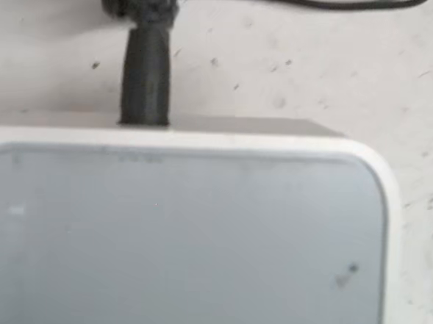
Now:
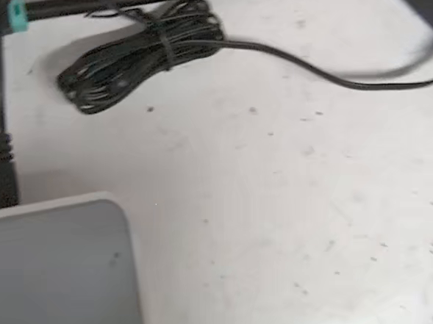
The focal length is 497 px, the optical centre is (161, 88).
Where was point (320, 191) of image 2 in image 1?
hidden
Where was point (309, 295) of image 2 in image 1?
hidden
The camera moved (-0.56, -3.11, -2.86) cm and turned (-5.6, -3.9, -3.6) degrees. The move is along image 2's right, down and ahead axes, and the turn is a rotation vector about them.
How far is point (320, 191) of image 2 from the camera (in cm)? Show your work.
Match in image 1: hidden, so can't triangulate
Depth by eye ≈ 18.7 cm
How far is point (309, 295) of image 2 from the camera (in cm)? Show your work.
Match in image 1: hidden, so can't triangulate
Depth by eye ≈ 17.7 cm
